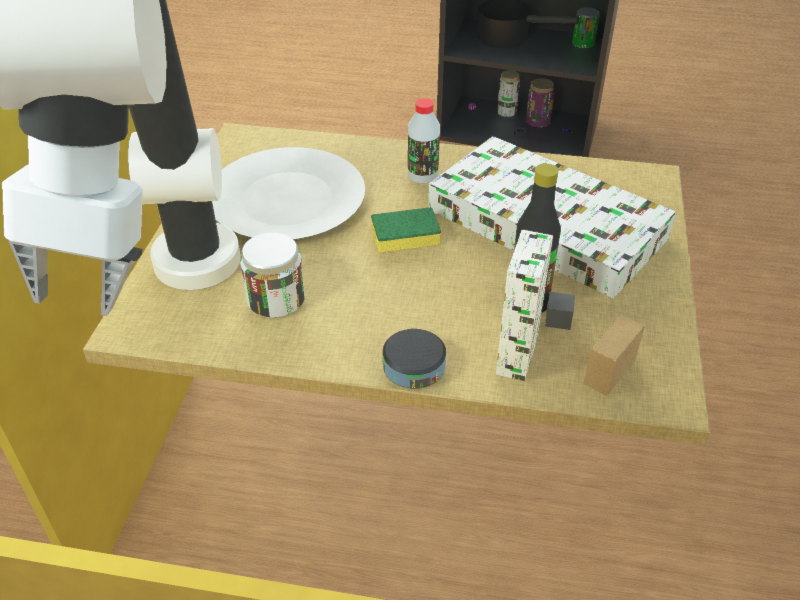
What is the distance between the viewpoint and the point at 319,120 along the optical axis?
9.987 feet

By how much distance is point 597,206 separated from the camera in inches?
52.18

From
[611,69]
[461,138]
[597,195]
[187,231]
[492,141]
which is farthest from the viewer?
[611,69]

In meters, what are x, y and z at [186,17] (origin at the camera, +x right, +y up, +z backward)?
(-0.924, 1.223, -3.668)

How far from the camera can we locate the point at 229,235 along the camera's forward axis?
4.281 ft

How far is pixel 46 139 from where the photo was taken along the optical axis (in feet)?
2.006

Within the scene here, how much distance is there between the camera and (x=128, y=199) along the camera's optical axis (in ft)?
2.160

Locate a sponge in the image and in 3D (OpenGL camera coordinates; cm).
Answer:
(405, 229), at (0.9, 11.0, -132.6)

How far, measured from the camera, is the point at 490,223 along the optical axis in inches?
52.43

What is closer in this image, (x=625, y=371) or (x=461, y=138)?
(x=625, y=371)

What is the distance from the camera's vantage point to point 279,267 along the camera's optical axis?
1159 mm

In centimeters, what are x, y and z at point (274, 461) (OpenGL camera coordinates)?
(-28.8, -37.1, -194.8)

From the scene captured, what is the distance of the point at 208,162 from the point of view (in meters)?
1.144

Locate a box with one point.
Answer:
(613,354)

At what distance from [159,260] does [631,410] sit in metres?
0.707

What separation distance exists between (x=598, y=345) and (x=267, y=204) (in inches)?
24.34

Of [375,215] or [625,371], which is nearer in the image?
[625,371]

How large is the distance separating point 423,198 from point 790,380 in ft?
4.028

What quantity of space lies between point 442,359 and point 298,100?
2.233 m
